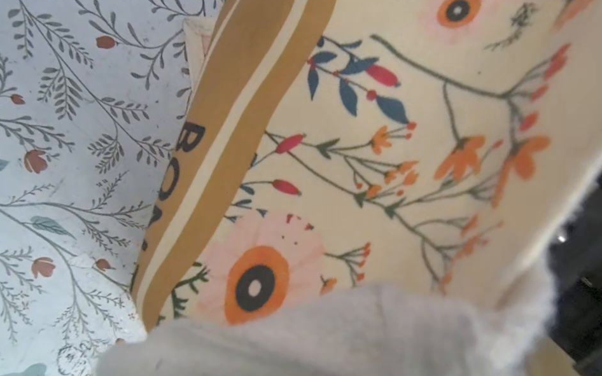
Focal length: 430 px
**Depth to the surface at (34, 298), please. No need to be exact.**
about 23 cm

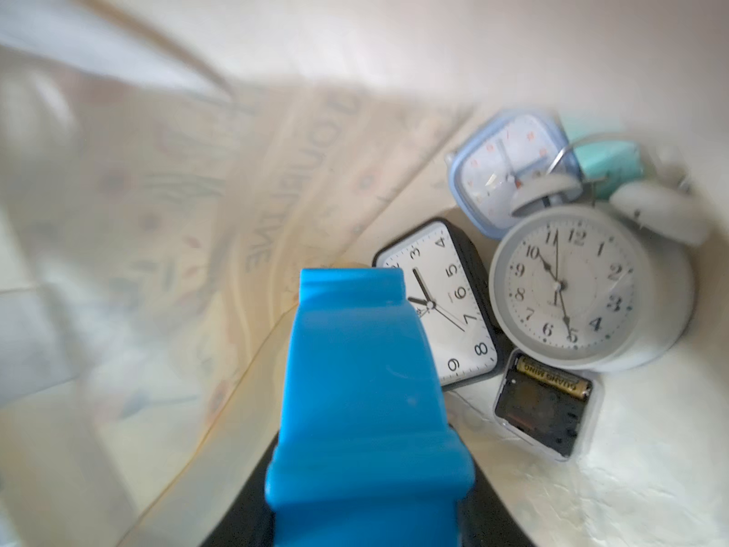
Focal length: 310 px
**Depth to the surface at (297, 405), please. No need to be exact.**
about 8 cm

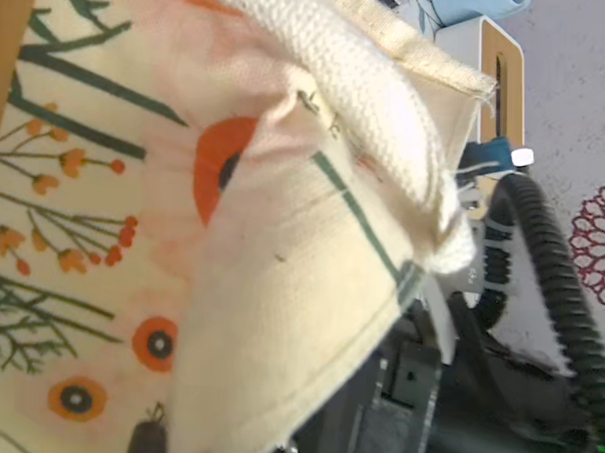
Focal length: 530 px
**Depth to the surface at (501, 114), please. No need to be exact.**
about 74 cm

